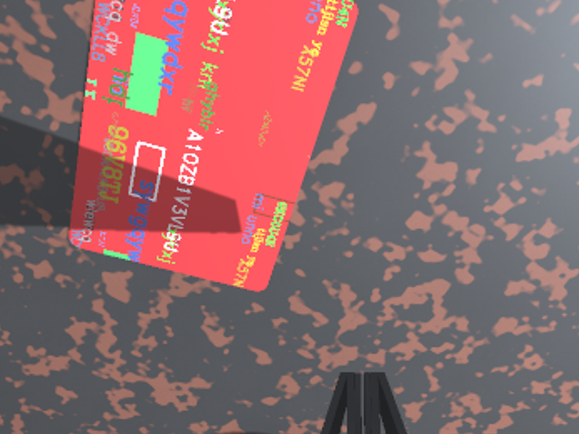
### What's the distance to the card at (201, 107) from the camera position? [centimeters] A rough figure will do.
16cm

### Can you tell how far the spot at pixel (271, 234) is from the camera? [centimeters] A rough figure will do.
18cm

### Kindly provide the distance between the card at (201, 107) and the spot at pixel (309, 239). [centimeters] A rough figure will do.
5cm

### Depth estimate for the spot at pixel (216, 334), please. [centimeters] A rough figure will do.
20cm

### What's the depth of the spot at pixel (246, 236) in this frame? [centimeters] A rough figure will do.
18cm

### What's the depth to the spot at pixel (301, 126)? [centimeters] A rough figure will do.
16cm

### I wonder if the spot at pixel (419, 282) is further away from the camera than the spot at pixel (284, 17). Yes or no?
yes

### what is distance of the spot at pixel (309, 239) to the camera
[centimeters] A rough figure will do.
18cm

